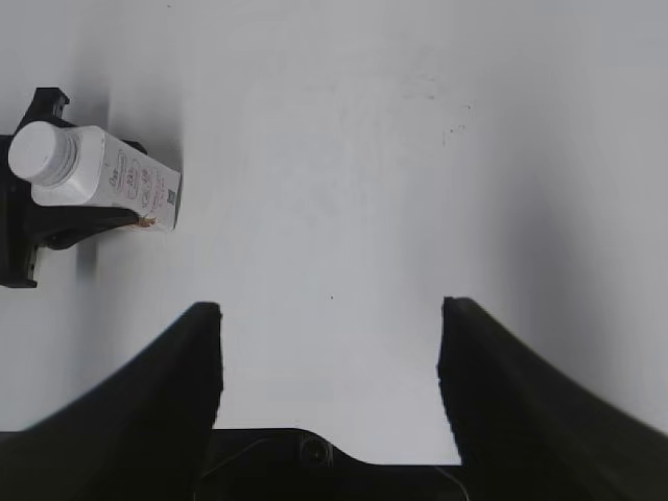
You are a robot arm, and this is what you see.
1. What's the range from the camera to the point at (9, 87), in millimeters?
About 532 mm
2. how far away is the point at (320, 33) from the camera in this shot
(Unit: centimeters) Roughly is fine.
About 45 cm
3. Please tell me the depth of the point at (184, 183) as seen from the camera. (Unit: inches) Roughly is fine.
About 18 in
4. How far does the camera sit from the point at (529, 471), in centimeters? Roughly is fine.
About 7 cm
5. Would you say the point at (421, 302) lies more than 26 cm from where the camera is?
Yes
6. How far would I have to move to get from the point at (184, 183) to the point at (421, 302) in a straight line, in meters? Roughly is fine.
About 0.23 m
